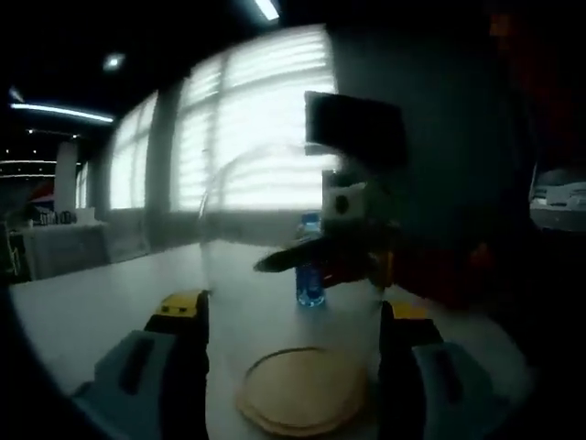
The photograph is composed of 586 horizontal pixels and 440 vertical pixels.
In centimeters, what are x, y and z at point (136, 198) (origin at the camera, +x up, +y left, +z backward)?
(21.2, 224.8, -201.3)

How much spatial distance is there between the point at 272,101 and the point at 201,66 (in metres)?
1.297

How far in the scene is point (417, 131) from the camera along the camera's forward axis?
104.9cm

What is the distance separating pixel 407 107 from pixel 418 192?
608mm

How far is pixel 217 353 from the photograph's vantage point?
0.767 ft

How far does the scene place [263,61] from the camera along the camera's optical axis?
54.61 inches

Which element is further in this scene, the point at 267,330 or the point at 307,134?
the point at 307,134

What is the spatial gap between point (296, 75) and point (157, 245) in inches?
90.36

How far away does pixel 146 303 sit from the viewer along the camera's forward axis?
1.090ft

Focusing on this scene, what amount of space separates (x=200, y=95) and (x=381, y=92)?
69.42 inches

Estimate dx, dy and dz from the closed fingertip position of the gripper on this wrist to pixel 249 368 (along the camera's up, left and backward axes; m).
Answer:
(-0.168, 0.065, -0.078)

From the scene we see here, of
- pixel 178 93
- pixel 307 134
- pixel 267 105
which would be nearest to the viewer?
pixel 307 134

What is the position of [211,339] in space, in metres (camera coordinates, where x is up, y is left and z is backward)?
(-0.226, 0.154, -0.269)

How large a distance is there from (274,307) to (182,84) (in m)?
2.650

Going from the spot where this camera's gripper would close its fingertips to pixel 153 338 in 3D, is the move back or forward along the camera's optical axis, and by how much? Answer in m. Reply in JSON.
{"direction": "back", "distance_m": 0.076}

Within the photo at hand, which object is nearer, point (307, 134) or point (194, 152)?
point (307, 134)

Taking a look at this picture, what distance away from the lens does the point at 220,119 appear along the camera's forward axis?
1.543 m

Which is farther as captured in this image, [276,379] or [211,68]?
[211,68]

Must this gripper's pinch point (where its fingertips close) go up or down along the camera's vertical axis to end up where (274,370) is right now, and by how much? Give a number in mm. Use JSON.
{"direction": "down", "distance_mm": 157}

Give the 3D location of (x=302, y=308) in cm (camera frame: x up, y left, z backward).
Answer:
(-21.5, -1.1, -40.5)

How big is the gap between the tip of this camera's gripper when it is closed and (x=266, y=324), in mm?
278

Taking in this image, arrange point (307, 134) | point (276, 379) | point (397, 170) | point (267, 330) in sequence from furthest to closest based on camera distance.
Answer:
point (397, 170) > point (307, 134) > point (267, 330) > point (276, 379)

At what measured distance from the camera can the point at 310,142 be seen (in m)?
0.863

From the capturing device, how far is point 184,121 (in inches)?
66.75

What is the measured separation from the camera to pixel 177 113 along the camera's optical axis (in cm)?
173.9

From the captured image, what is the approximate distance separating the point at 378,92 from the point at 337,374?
5.021ft

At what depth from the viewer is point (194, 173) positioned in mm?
1660
